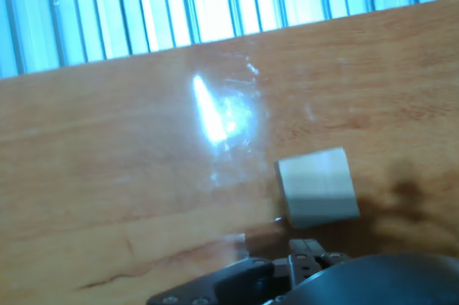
- Can you estimate how wide the grey-looking top block actually is? Tell me briefly.
- The grey-looking top block: about 60 millimetres.
- How far back from the lens is the grey-looking top block? Answer in a sentence.
- That's 343 millimetres.
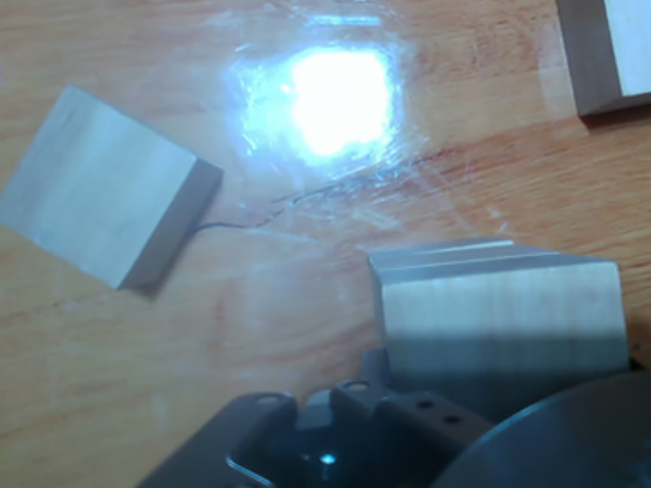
- Can you estimate how wide the block at 109,189 actually is? Tell me briefly.
- The block at 109,189: about 75 millimetres.
- How far back from the lens is the block at 109,189? Answer in a sentence.
- That's 303 millimetres.
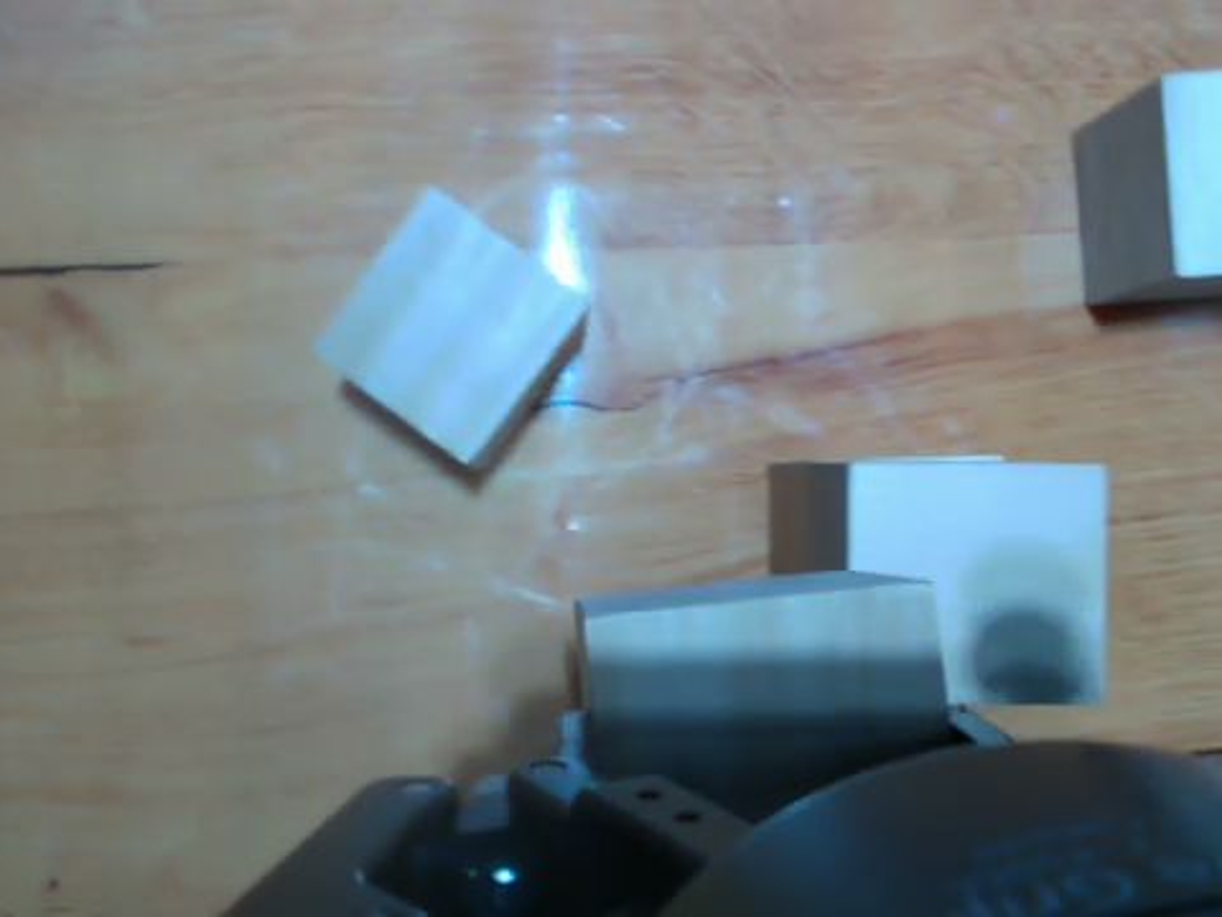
- How far back from the lens is the block at 444,334? Answer in a sentence.
- That's 335 millimetres.
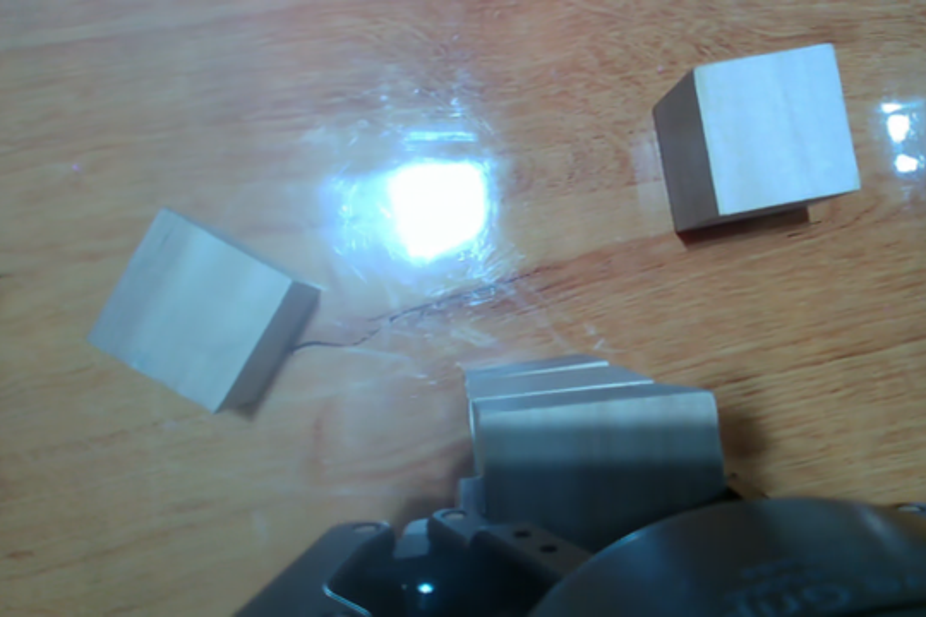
- How far back from the lens is the block at 751,119? Answer in a sentence.
- That's 310 millimetres.
